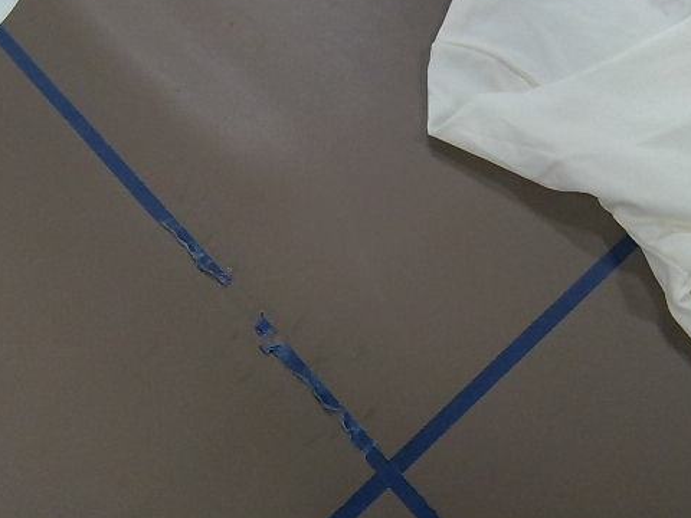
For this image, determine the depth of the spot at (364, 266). 39.5 cm
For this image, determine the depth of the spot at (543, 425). 35.8 cm
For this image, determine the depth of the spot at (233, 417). 37.4 cm
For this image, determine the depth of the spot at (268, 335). 38.7 cm
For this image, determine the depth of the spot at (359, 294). 39.0 cm
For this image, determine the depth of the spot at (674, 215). 37.2 cm
